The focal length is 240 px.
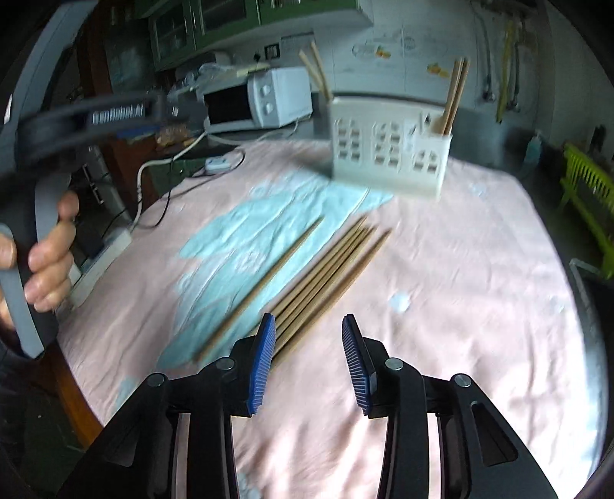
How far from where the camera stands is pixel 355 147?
13.24 inches

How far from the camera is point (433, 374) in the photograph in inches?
6.22

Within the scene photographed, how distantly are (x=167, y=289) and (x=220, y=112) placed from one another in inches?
36.77

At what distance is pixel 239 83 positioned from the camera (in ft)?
2.340

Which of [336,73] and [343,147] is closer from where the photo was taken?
[343,147]

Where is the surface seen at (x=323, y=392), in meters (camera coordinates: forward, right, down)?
(0.164, 0.013, 0.102)

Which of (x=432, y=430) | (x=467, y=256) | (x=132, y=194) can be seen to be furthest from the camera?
(x=132, y=194)

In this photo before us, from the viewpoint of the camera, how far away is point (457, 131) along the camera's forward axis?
777 millimetres

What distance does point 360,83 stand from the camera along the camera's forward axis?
0.841m

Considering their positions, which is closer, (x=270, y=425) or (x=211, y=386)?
(x=211, y=386)

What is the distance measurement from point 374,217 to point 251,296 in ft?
0.635

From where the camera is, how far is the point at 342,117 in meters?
0.308

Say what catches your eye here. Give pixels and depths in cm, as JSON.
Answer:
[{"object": "chopsticks", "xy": [326, 268], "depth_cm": 25.3}]

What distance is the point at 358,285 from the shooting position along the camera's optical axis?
0.235m

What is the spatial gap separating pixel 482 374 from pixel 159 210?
56.3cm

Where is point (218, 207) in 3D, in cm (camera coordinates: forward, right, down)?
(37.6, -15.0, -9.1)

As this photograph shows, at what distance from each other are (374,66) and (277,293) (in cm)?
108.8

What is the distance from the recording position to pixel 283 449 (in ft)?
0.433
